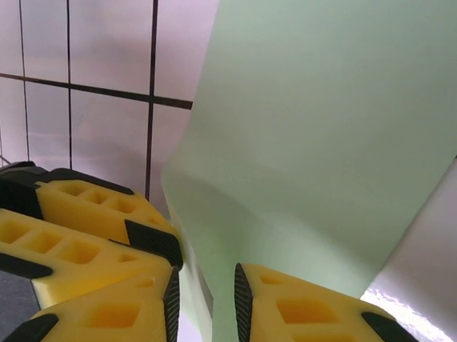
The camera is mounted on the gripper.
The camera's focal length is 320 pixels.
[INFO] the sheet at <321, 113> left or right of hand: right
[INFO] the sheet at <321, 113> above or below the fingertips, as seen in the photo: above
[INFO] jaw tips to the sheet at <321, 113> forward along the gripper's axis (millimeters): 32
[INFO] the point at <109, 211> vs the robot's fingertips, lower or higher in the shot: higher
